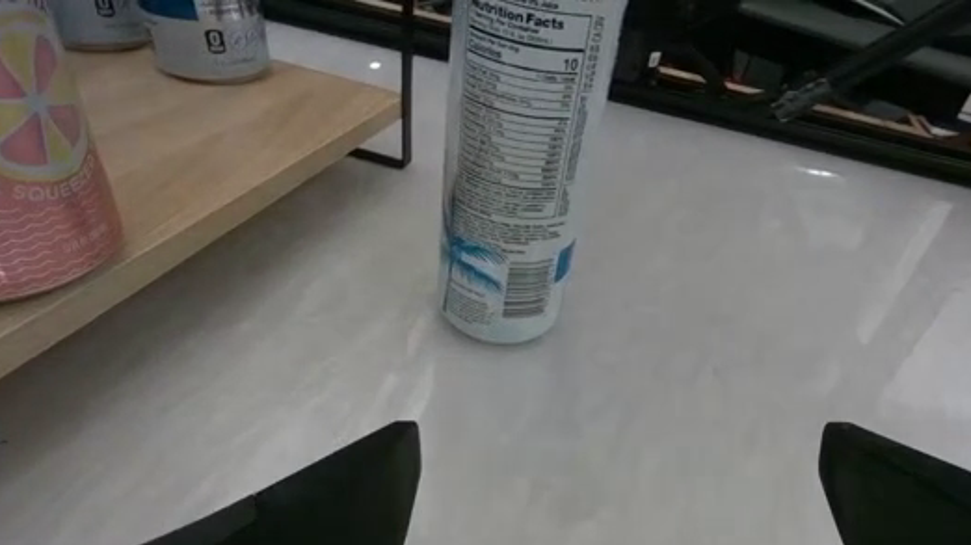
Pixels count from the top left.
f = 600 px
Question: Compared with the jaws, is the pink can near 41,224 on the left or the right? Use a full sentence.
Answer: In the photo, the pink can near 41,224 is found to the left of the gripper.

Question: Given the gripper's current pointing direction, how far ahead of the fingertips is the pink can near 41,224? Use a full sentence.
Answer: Along the gripper's pointing direction, the pink can near 41,224 lies ahead of the fingertips by 2.7 inches.

